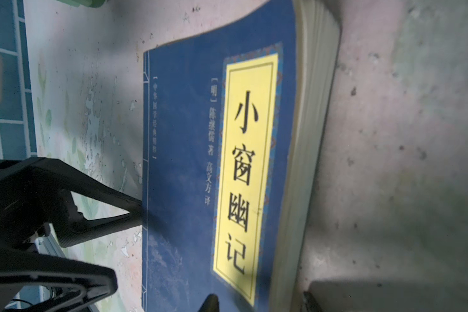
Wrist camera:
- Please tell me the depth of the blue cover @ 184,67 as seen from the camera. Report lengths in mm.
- Roughly 120 mm from the viewpoint.
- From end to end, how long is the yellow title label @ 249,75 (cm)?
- Probably 9.6 cm.
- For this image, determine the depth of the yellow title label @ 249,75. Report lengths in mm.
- 88 mm from the camera.
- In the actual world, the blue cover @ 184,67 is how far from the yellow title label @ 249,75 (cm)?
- My estimate is 5.3 cm.
